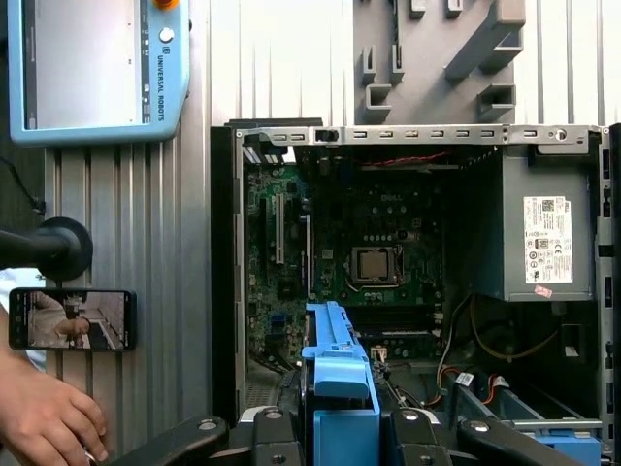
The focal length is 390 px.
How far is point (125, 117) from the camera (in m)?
0.47
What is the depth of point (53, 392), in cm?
47.6
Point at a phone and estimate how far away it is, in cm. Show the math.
Pixel: (76, 319)
Endpoints: (10, 317), (136, 321)
Size in the image = √((136 - 10)² + (321 - 317)²) = 126 px
Physical size ≈ 16.5 cm
Distance = focal length · physical size / size in the image = 390 · 16.5 / 126 = 51.1 cm
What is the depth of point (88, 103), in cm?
47.3
